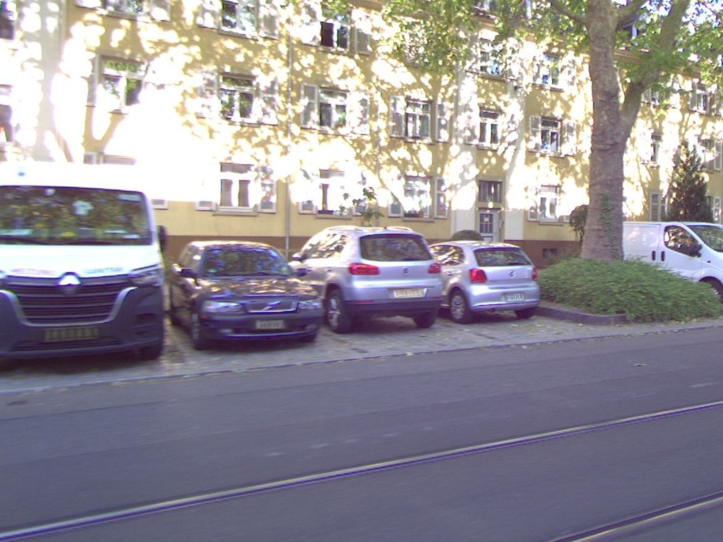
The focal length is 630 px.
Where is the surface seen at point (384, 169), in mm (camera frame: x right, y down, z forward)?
(911, -3708, 24028)

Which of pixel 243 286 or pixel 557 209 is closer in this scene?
pixel 243 286

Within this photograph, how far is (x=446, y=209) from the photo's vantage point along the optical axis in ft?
82.6

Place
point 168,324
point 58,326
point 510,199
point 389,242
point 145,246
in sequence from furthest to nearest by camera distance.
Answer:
point 510,199, point 168,324, point 389,242, point 145,246, point 58,326

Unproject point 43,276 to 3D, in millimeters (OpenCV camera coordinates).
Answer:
(-3321, 36, 7194)

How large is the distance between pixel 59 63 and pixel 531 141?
58.1ft

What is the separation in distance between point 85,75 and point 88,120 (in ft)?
4.22

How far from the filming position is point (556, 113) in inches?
1070

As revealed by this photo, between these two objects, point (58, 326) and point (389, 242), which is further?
point (389, 242)

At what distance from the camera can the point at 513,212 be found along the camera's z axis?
26278mm

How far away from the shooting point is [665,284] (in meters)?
11.7

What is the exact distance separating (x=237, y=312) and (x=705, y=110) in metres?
31.2

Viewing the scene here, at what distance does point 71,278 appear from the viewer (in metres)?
7.27

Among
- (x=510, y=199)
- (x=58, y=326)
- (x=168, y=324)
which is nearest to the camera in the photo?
(x=58, y=326)

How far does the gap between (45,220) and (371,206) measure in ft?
51.8

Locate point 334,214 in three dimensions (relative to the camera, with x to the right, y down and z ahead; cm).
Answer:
(-93, -199, 2334)

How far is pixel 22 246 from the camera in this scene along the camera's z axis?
7458mm

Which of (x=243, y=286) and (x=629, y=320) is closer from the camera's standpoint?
(x=243, y=286)

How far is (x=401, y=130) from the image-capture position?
79.5 feet

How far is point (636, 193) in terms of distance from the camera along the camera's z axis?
29.4m

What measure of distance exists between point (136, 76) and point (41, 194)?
13107mm

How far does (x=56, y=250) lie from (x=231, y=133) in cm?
1507

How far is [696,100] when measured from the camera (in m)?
31.1
